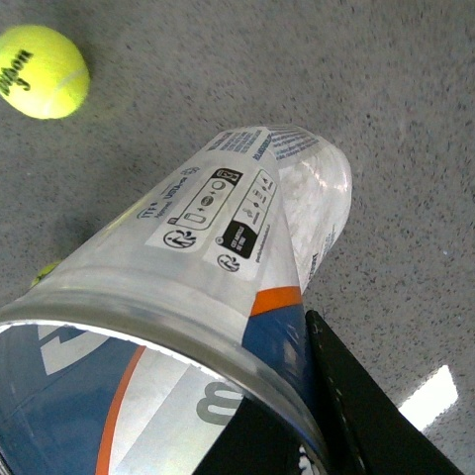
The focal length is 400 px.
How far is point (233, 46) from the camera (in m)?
0.301
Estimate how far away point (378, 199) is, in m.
0.294
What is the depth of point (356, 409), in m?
0.065
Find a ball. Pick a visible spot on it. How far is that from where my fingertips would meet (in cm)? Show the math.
Where the fingertips would meet: pixel (293, 326), depth ~ 10.2 cm
Ball: pixel (40, 74), depth ~ 29.3 cm
Forward = object depth - fingertip depth = 29.3 - 10.2 = 19.1 cm
Right of the fingertips ~ -17.3 cm
Down from the fingertips ~ -14.8 cm
Distance = sqrt(forward**2 + right**2 + down**2) = sqrt(19.1**2 + (-17.3)**2 + (-14.8)**2) = 29.7 cm
